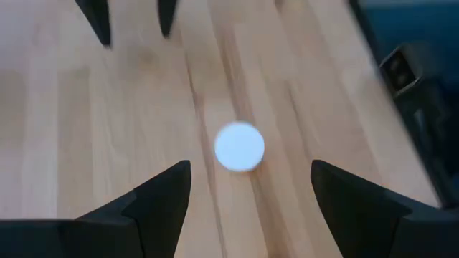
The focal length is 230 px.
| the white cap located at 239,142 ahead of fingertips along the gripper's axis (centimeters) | 9.9 |
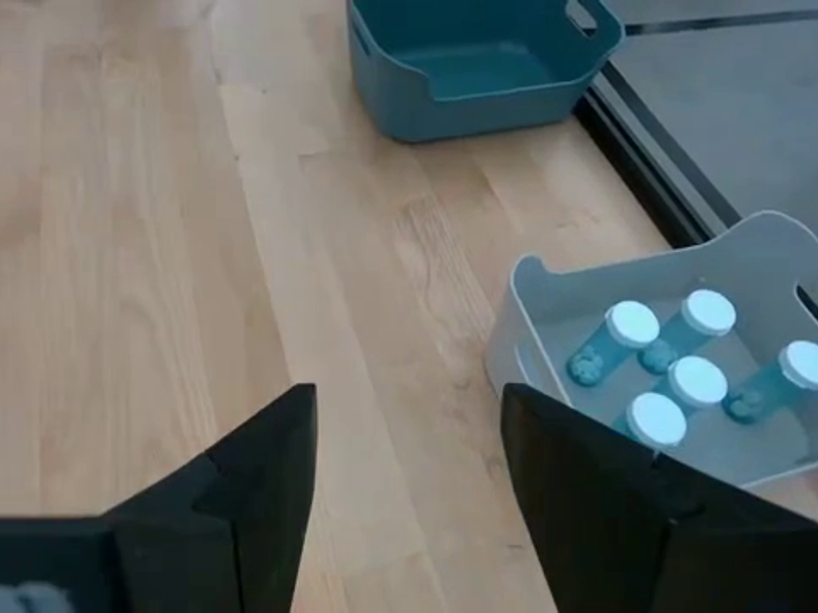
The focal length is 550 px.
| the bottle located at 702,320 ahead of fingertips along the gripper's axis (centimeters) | 18.3 |
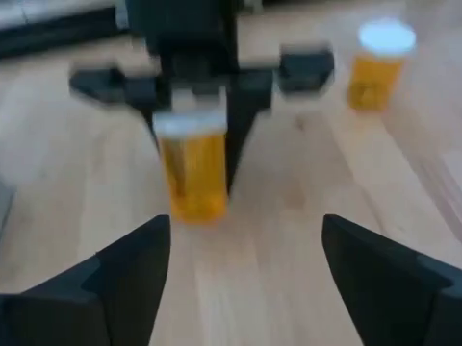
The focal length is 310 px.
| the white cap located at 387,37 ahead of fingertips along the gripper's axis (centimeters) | 18.2 |
